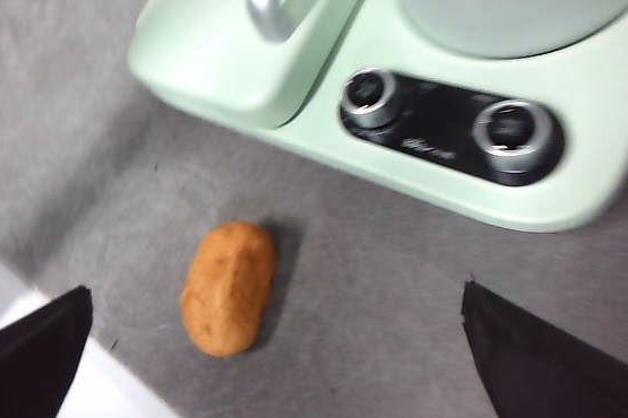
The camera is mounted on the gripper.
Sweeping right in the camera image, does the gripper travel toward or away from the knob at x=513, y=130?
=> toward
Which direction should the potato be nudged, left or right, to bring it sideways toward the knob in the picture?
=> right
